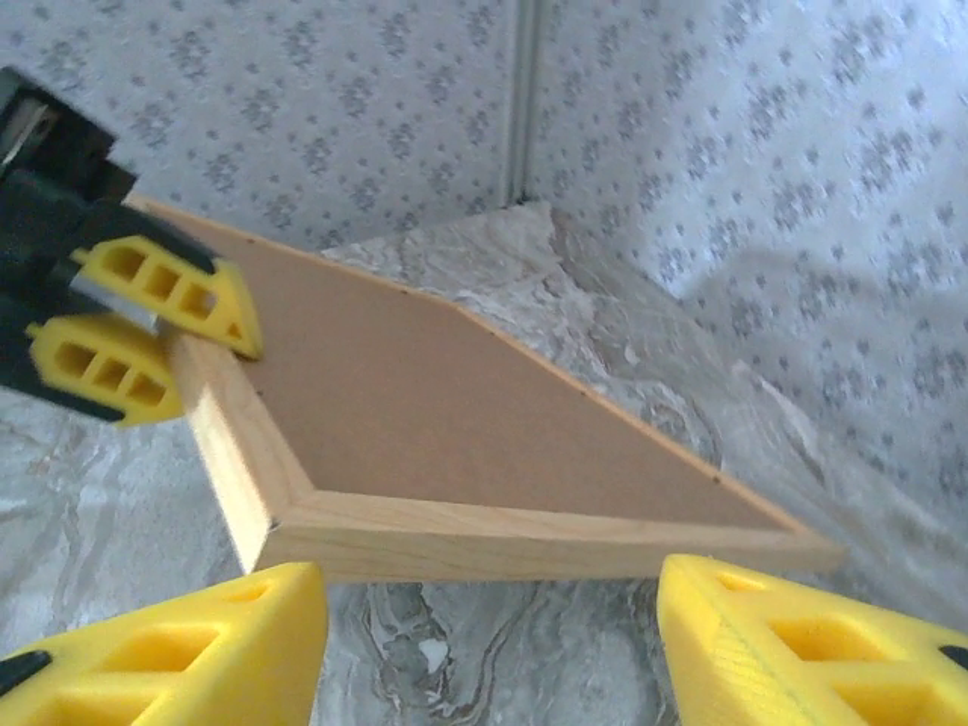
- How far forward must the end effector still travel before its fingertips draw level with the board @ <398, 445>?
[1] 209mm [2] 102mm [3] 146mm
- 2
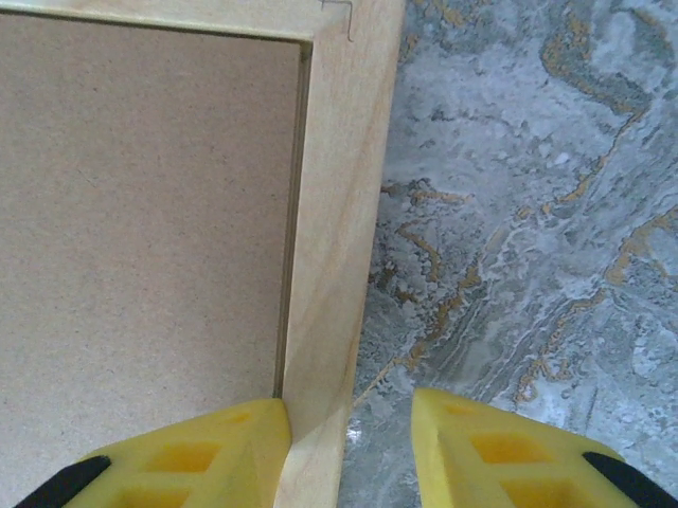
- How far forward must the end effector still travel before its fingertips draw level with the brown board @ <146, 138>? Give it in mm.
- 16mm
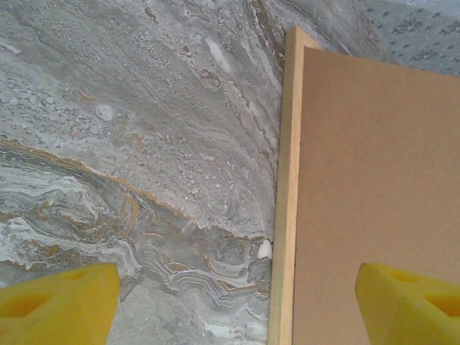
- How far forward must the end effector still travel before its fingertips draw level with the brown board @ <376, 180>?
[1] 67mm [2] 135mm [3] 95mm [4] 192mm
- 4
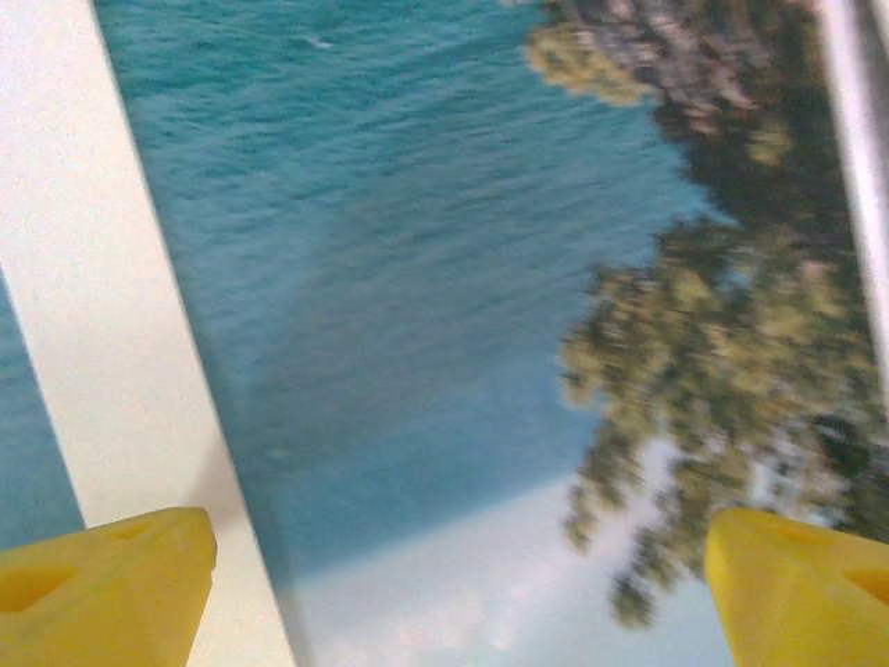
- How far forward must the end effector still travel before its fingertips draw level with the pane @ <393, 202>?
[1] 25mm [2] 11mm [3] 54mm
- 3
